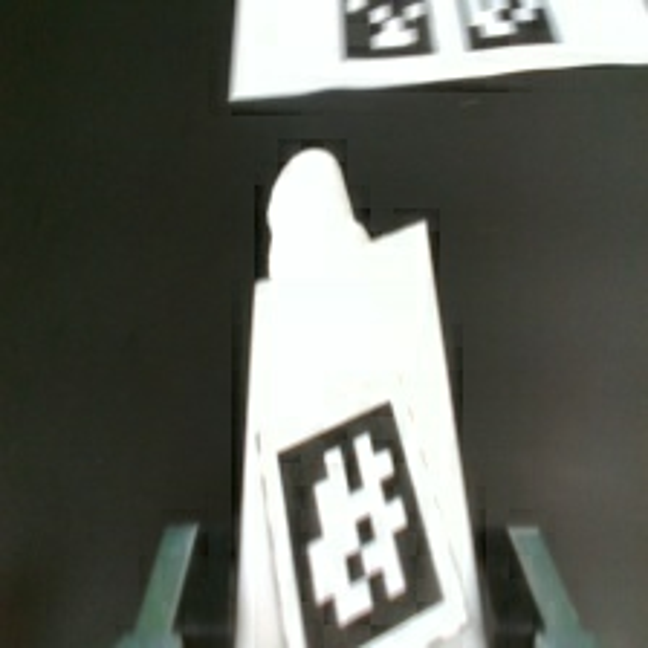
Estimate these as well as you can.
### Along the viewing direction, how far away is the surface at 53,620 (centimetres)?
13.4 centimetres

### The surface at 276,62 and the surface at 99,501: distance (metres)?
0.135 metres

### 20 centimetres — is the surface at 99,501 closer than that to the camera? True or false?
true

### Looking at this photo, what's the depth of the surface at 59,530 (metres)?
0.143 metres

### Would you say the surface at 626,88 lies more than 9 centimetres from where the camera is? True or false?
true

